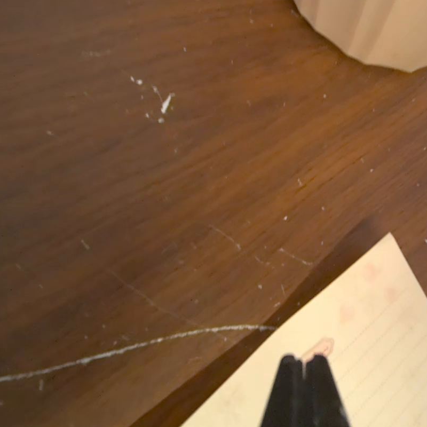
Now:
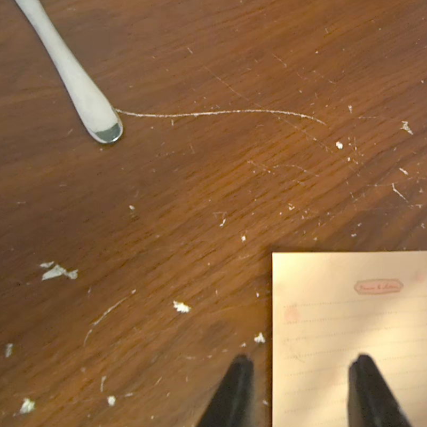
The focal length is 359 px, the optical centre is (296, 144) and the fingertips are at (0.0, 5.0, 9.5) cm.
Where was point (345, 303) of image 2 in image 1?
out of view
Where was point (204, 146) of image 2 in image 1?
[95, 420]
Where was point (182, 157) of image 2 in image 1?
out of view
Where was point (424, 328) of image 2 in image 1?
out of view
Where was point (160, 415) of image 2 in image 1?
out of view
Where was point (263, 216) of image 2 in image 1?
out of view
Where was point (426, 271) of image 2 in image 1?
out of view
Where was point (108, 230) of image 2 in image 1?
out of view
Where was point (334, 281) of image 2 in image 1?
out of view
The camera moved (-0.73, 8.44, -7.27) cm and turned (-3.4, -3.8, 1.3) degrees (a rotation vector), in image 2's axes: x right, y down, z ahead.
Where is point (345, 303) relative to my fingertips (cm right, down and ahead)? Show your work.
In image 1: out of view, so can't triangulate
Depth by eye ~ 21.1 cm
Right of the camera ~ 2.8 cm
Down from the camera ~ 8.7 cm
Offset = (right, down, depth) - fingertips = (2.8, 8.7, 21.1) - (0.0, 5.0, 9.5) = (2.8, 3.7, 11.6) cm
Is that point where the fingertips would close? no
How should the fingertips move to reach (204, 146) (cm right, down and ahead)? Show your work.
In image 1: (95, 420)
Lens distortion: small
Without the rotation = (95, 420) rotated by (3.4, 3.8, -1.3) degrees = (138, 383)
Disparity in y = 383 - 146 = 237 px
Pixels from centre = 383 - 144 = 239 px
Depth = (focal length * move down - pixels from centre * move ahead) / disparity = (359 * 8.44 - 239 * (-7.27)) / 237 = (3029.96 - (-1737.53)) / 237 = 4767.49 / 237 = 20.1 cm
Right of the camera = (x - centre x) * depth / focal length = (204 - 296) * 20.1 / 359 = -5.2 cm
Down from the camera = (y - centre y) * depth / focal length = (146 - 144) * 20.1 / 359 = 0.1 cm
Offset = (right, down, depth) - fingertips = (-5.2, 0.1, 20.1) - (0.0, 5.0, 9.5) = (-5.2, -4.9, 10.6) cm
Is that point where the fingertips would close? no
